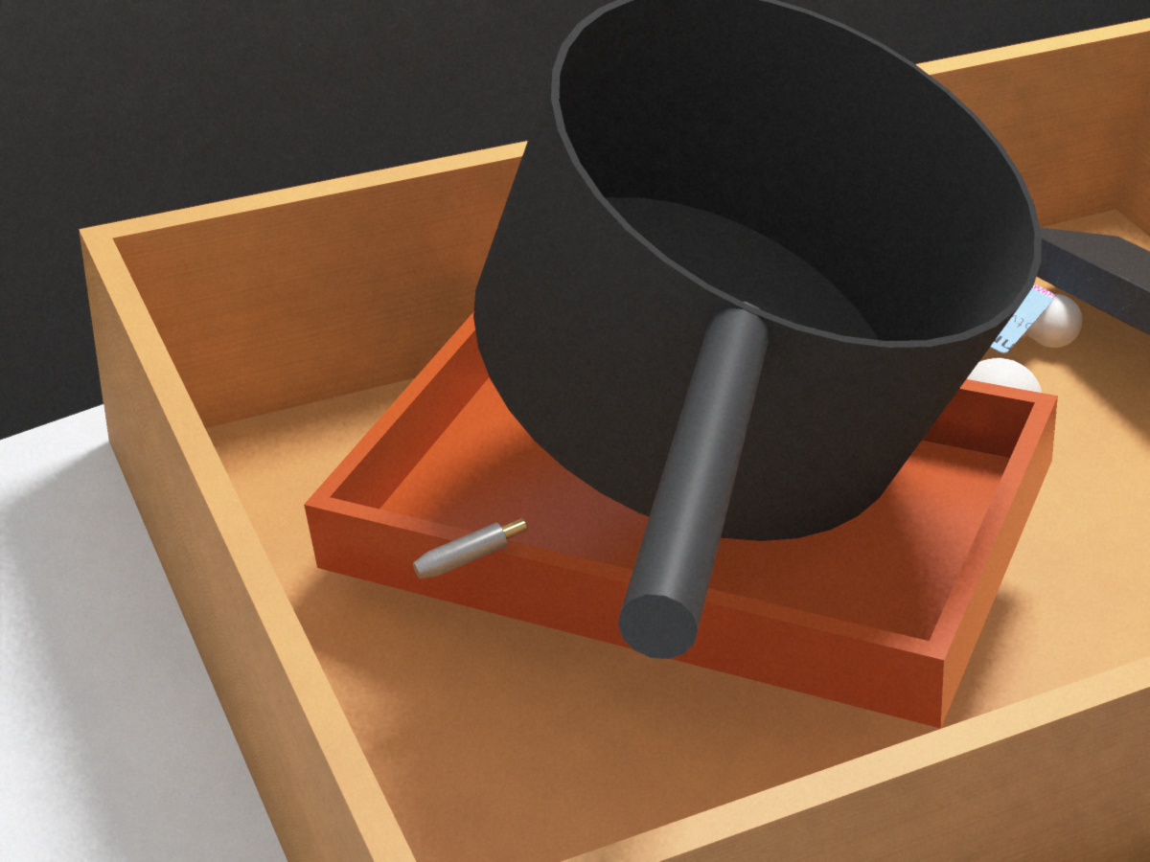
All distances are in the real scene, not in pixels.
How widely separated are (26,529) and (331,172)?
43.4cm

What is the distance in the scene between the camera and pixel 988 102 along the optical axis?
0.993 m

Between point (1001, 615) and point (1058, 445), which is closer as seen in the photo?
point (1001, 615)

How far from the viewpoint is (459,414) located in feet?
2.891

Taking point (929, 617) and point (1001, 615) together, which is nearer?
point (929, 617)

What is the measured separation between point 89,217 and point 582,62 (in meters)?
0.479

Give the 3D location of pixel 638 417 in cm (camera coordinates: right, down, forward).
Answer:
(2.3, -0.5, 68.9)

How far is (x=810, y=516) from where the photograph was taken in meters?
0.729

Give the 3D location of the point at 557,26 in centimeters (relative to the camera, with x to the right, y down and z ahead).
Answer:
(-1.2, -27.1, 125.4)

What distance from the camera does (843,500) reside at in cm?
73.1

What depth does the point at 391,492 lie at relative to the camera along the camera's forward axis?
0.835 meters

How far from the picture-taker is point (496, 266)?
2.415 ft

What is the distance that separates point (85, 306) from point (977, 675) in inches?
24.45

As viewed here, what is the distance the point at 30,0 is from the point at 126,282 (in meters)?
0.310

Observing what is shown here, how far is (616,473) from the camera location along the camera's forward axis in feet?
2.336

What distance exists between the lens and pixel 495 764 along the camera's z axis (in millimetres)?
747

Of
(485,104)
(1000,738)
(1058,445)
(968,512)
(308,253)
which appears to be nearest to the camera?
(1000,738)
